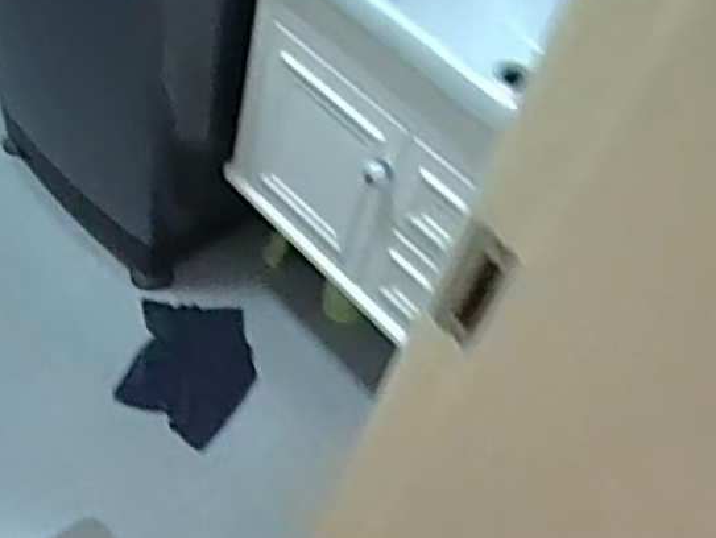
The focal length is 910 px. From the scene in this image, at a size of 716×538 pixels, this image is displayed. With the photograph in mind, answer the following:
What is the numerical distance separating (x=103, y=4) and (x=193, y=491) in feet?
2.779

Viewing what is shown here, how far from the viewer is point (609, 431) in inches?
65.87

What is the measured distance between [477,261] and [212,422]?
113.9 cm

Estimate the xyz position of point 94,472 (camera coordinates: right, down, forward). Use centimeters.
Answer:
(-47.6, 36.9, 157.4)

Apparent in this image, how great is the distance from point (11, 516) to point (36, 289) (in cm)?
50.6

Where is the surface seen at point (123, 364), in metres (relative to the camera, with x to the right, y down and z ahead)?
(-0.450, 0.183, 1.695)

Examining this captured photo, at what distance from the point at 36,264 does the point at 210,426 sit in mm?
532

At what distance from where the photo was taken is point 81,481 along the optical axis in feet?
5.100

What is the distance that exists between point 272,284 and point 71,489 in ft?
1.890

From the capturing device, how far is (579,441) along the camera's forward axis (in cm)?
168.5

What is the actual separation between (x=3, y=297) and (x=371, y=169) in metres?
0.872

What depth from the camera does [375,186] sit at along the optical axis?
1.381 m

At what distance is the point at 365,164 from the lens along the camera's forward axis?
1.370 meters

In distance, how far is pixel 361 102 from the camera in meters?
1.331

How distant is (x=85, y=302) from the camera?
1.779 meters

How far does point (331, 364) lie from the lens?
173.2 centimetres

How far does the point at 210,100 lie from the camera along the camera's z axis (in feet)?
5.104

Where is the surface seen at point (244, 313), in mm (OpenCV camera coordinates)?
(-229, 90, 1818)
